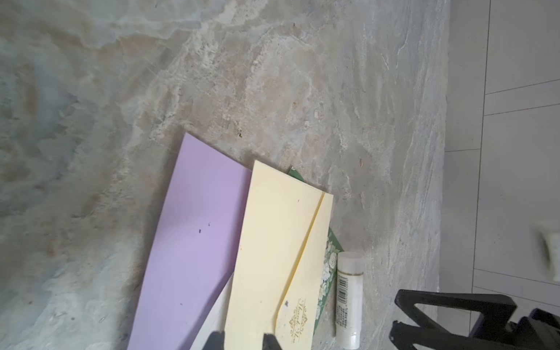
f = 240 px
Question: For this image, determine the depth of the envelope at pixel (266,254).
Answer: Somewhere near 6.8 in.

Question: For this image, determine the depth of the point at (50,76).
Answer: Somewhere near 3.8 in.

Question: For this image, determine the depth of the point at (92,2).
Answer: Somewhere near 4.4 in.

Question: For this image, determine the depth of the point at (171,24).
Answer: Somewhere near 5.5 in.

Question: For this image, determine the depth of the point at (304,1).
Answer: Somewhere near 8.9 in.

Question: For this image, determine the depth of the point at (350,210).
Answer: Somewhere near 11.2 in.

